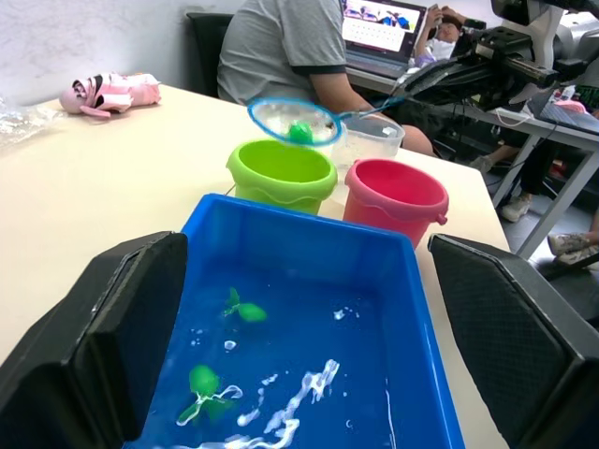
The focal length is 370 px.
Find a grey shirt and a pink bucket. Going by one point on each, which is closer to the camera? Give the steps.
Grey shirt: at (279, 42), depth ~ 93.2 cm
Pink bucket: at (406, 206), depth ~ 35.4 cm
Comparison: 35.4 < 93.2
Closer: pink bucket
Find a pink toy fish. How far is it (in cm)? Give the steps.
Pixel: (98, 95)
Edge pixels: (59, 100), (159, 90)
Apparent size = sqrt((159 - 59)**2 + (100 - 90)**2) = 100 px
Physical size ~ 16.8 cm
Distance from the camera = focal length * physical size / apparent size = 370 * 16.8 / 100 = 62.2 cm
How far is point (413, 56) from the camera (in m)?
1.392
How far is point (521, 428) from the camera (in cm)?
6.5
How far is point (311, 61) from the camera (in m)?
0.923
